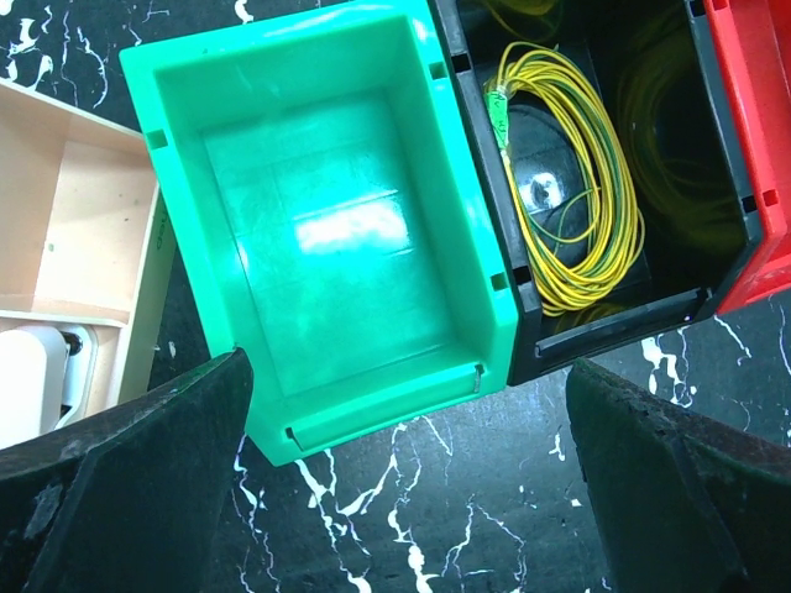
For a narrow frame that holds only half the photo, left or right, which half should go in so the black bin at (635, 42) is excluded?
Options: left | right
left
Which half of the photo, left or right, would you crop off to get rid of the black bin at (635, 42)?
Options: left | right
right
